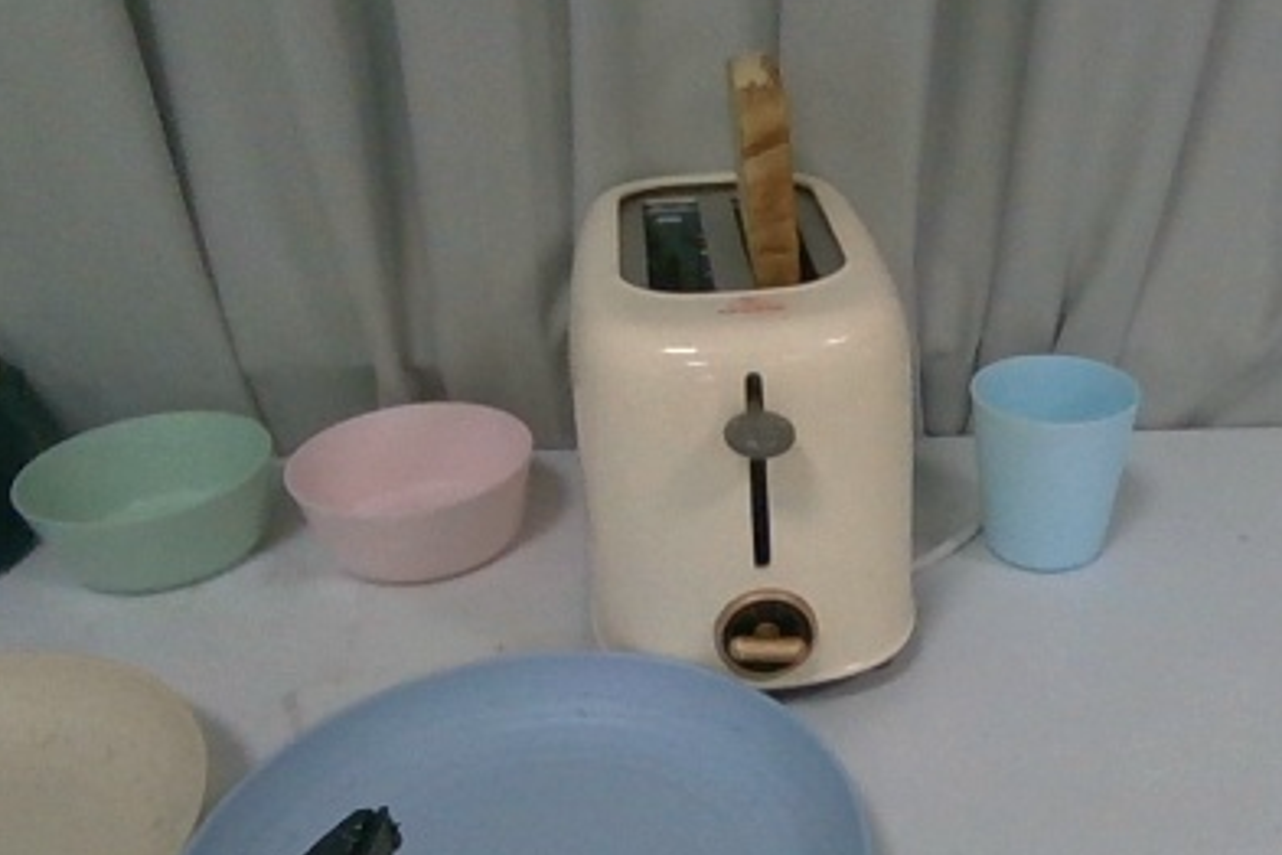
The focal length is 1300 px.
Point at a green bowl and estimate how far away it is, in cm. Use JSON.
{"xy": [132, 540], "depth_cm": 59.6}
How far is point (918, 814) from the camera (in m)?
0.479
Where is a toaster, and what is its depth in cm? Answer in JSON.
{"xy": [742, 409], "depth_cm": 46.6}
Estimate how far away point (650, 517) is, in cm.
49.0
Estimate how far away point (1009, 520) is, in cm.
61.4
